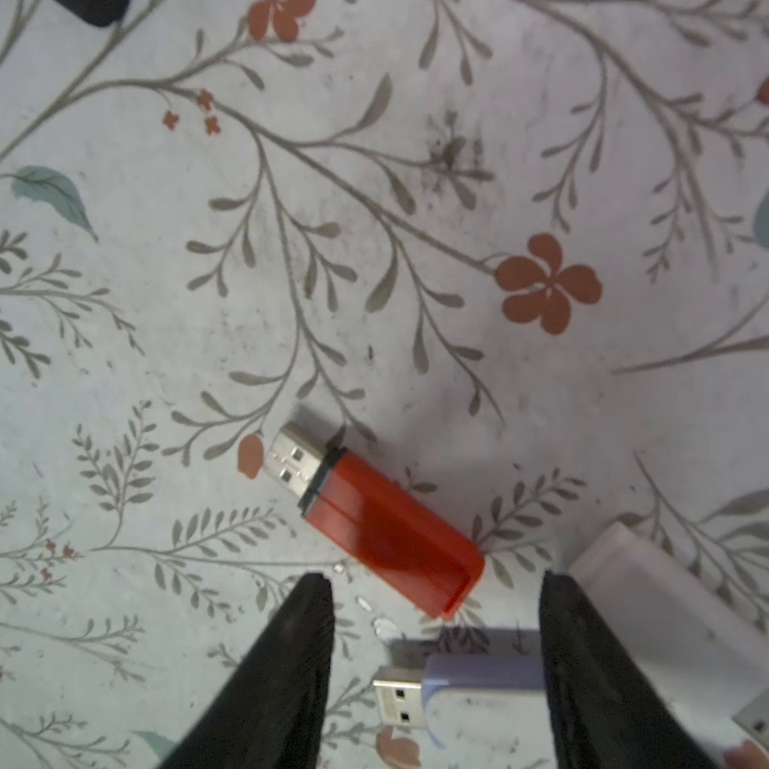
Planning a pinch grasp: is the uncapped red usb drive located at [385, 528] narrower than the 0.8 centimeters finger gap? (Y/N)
N
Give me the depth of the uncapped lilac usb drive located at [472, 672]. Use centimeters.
10.6 centimeters
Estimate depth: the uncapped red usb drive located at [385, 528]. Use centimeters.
10.3 centimeters
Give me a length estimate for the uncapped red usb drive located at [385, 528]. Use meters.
0.053 meters
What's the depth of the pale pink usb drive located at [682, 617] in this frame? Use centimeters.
9.0 centimeters
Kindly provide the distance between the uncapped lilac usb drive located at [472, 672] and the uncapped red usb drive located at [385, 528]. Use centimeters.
3.6 centimeters
